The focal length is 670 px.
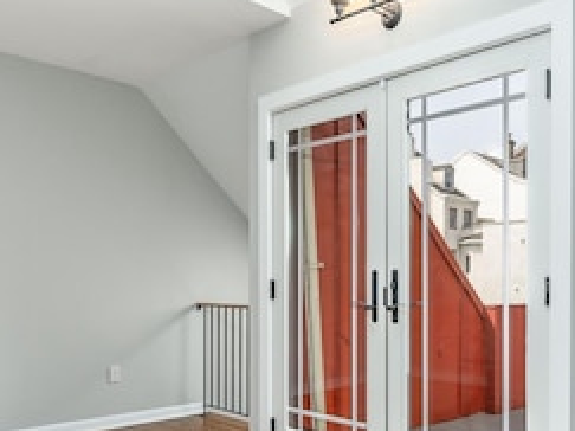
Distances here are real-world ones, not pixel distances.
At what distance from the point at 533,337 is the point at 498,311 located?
0.69 feet

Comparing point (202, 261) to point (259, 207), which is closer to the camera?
point (259, 207)

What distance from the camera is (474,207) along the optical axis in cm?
269

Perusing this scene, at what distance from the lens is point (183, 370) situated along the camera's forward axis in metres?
5.31

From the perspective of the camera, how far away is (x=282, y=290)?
376 cm

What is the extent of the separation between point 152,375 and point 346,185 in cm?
256

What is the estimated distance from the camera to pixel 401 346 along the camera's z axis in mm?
2962

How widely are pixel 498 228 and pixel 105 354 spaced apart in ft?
10.8

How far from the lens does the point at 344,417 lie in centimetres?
330

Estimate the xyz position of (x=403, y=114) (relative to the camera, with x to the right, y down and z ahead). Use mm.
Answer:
(540, -448, 3054)

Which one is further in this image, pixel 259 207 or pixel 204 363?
pixel 204 363

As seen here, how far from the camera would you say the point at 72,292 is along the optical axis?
4.89 m

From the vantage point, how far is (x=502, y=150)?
2599 millimetres

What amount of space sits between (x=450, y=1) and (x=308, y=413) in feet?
7.05

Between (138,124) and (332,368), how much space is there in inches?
107

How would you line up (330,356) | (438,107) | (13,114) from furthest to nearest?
1. (13,114)
2. (330,356)
3. (438,107)

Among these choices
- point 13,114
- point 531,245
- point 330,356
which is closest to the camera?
point 531,245

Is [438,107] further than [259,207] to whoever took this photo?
No

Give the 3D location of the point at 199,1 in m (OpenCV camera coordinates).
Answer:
(-0.41, -1.07, 3.73)

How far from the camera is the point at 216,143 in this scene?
17.1 ft

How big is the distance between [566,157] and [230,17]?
2.21 metres

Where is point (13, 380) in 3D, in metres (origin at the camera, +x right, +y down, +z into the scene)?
(-1.71, 1.08, 4.62)

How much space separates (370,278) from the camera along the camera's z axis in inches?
124
